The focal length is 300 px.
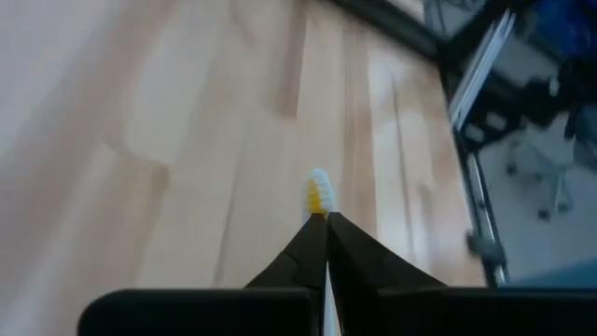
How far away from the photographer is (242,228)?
0.209m

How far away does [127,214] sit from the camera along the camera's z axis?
0.178m

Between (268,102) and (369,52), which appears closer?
(268,102)

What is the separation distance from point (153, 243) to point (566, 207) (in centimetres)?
305.2

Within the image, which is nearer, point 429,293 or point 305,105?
point 429,293

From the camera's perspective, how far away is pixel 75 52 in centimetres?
20.5

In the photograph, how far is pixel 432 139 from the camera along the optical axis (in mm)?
380

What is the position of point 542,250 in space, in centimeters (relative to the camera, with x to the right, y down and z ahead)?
(156.7, 51.5, 193.5)

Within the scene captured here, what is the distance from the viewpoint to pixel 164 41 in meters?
0.244

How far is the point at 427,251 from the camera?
0.944 feet

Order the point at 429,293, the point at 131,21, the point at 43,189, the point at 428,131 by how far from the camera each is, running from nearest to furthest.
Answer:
the point at 429,293 → the point at 43,189 → the point at 131,21 → the point at 428,131

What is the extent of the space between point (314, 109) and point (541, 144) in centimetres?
313.9

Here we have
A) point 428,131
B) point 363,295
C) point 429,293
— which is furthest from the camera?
point 428,131

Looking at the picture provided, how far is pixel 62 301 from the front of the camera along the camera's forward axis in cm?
14.8

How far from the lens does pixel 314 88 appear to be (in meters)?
0.311

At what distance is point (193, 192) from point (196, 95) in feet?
0.268

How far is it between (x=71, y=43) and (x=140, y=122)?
7.3 cm

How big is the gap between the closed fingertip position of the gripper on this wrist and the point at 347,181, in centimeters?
17.1

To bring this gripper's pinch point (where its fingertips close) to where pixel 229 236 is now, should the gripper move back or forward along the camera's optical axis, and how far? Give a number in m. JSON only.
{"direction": "forward", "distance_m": 0.093}

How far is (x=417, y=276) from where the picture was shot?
0.204ft

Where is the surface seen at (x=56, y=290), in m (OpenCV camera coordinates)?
(-0.121, 0.059, 0.149)

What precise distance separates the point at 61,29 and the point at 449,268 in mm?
375

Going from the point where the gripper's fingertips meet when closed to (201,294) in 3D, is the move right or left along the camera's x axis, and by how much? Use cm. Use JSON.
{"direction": "left", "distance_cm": 2.1}

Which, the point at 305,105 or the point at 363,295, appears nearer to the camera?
the point at 363,295

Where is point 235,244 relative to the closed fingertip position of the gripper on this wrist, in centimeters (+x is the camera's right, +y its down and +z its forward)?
(-5.3, 3.0, 9.3)

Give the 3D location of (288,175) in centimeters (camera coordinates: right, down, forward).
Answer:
(-0.9, 0.4, 24.7)

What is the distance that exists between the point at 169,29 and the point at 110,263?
19.2 centimetres
